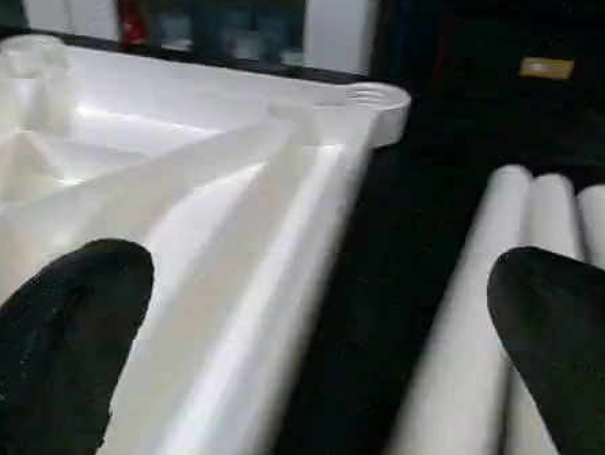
I want to know how far the spot at pixel (600, 357) is from the camera.
=> about 7.4 centimetres
Give me the depth of the spot at pixel (102, 337).
=> about 7.8 centimetres
Can you tell me which is farther away, the spot at pixel (90, 289) or the spot at pixel (451, 268)?
=> the spot at pixel (451, 268)
